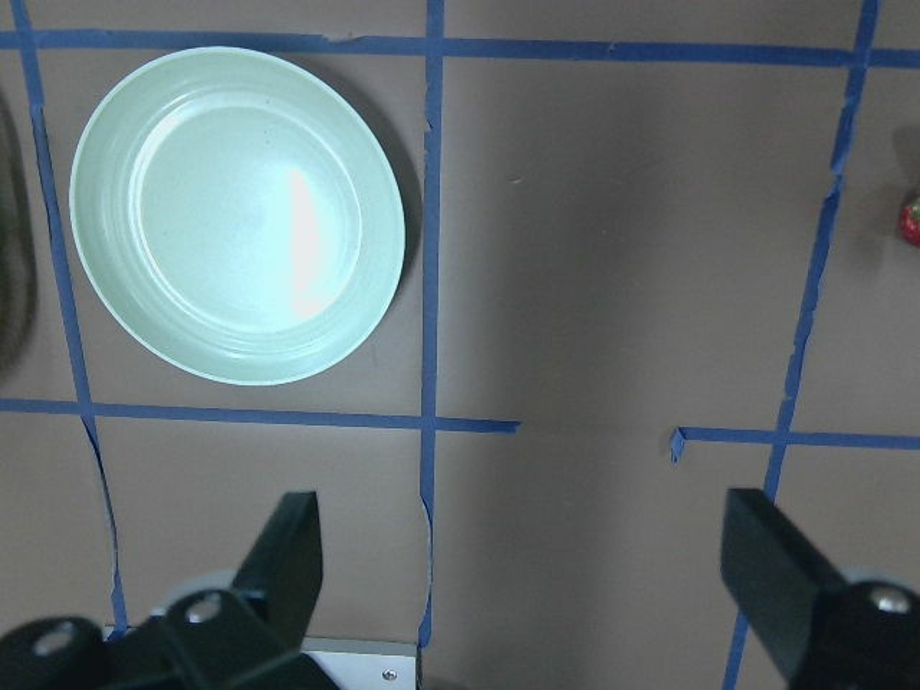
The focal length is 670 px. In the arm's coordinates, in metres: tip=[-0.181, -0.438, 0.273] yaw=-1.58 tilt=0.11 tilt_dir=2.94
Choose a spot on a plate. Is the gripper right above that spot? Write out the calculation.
Plate: pixel (237, 219)
Spot straight below the gripper: (507, 269)
Gap right in the image ≈ -0.163 m
Gap up in the image ≈ 0.034 m
Image right, in the arm's axes = (cos(yaw), sin(yaw)) = (cos(-1.58), sin(-1.58)) = (-0.009, -1.000)
Image up, in the arm's axes = (-sin(yaw), cos(yaw)) = (1.000, -0.009)
Move = gap right * image right + gap up * image up = -0.163 * (-0.009, -1.000) + 0.034 * (1.000, -0.009) = (0.035, 0.163) m
Target = tip + move = (-0.181, -0.438) + (0.035, 0.163) = (-0.146, -0.275) m
Distance to move = sqrt(0.035^2 + 0.163^2) = 0.167 m
Lined up (within 0.02 m)? 0.167 >= 0.02, so no
